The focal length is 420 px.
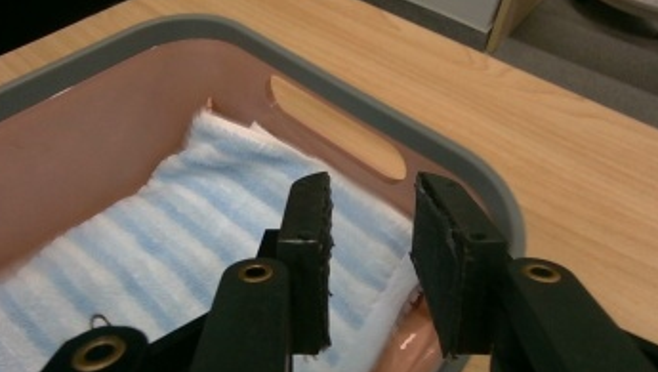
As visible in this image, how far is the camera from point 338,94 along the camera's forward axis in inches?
6.73

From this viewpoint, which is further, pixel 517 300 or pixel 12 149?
pixel 12 149

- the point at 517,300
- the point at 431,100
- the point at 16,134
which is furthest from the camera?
the point at 431,100

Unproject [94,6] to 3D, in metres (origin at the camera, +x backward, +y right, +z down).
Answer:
(-1.272, -0.720, -0.552)

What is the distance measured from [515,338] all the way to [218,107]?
0.204m

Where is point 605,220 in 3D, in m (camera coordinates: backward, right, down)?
(-0.236, 0.160, 0.020)

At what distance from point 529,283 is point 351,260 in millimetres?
123

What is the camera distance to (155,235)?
0.201 m

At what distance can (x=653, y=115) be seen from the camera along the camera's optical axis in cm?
114.8

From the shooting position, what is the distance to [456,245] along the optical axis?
0.254 feet

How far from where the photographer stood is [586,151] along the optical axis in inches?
10.60

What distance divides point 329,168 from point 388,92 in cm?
12.3

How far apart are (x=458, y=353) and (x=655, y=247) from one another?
0.214 metres

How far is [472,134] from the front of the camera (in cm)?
27.7

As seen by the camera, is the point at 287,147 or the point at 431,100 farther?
the point at 431,100

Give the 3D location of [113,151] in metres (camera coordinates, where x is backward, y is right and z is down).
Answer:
(-0.215, -0.111, -0.018)

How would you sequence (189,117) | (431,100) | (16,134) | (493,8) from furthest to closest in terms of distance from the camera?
(493,8) > (431,100) > (189,117) > (16,134)

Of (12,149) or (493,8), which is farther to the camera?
(493,8)

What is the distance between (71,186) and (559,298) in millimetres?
219

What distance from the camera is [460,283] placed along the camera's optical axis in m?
0.075

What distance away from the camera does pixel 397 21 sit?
1.187ft

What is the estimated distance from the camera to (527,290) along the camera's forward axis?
6.3cm

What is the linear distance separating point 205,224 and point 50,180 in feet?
0.244
